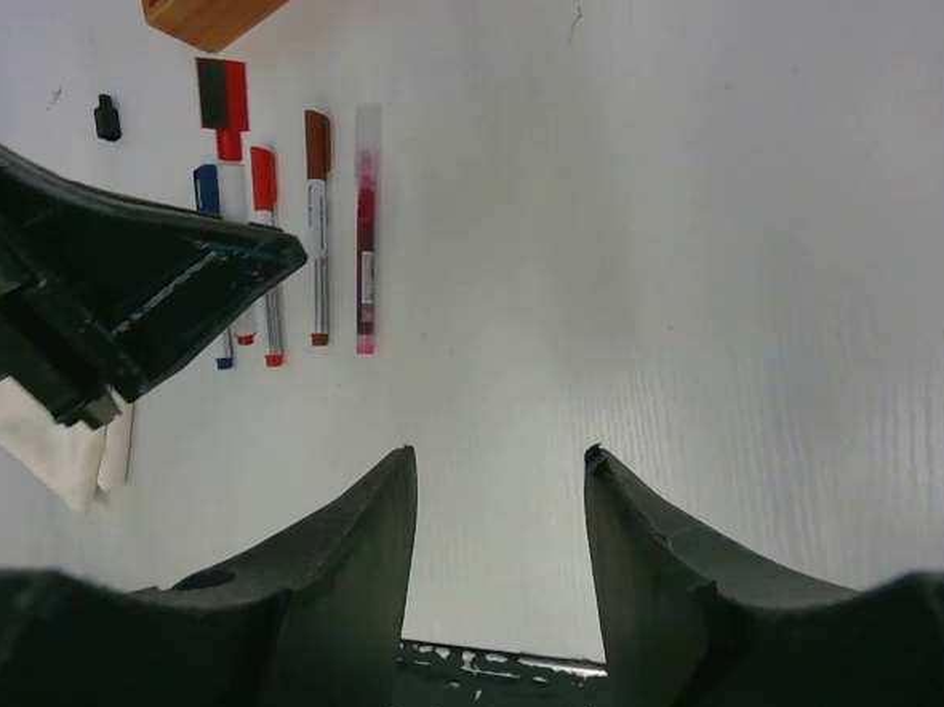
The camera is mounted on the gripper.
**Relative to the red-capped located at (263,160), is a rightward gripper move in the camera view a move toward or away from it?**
Away from

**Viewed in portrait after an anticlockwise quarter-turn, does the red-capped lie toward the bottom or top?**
Bottom

